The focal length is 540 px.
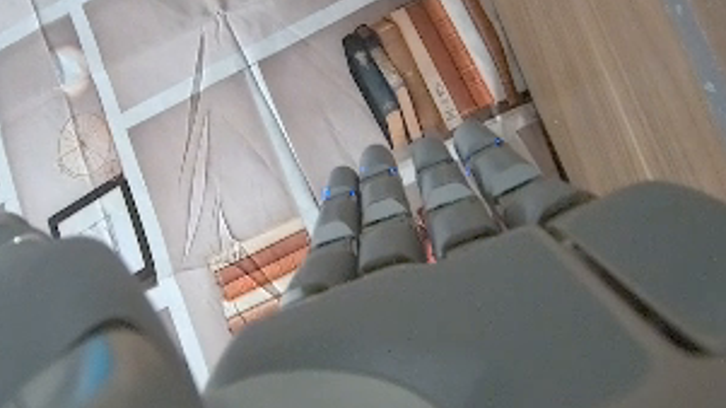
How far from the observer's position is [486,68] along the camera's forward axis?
519 millimetres

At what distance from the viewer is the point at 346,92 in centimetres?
52.5

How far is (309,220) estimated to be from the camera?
0.52m

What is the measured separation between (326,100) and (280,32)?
8.4cm

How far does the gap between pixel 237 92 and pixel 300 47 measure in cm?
7.8

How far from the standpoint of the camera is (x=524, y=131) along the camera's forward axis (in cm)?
51.7

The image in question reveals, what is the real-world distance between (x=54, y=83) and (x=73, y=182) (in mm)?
107

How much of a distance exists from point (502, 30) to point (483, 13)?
24 millimetres

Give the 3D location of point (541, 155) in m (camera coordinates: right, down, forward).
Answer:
(0.163, -0.044, 0.517)

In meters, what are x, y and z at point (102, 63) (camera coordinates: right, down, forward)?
(-0.286, -0.141, 0.550)

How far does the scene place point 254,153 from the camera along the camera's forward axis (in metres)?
0.53

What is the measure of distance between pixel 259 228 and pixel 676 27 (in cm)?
36.9

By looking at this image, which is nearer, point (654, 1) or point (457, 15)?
point (654, 1)

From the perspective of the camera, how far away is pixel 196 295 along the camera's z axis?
20.59 inches

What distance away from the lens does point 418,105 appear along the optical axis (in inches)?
20.36

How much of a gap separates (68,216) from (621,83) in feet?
1.69

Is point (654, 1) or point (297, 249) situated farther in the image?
point (297, 249)

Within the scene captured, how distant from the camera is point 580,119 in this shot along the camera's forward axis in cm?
44.0

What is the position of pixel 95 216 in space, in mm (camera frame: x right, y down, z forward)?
(-280, 11, 539)

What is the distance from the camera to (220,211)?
1.728 ft
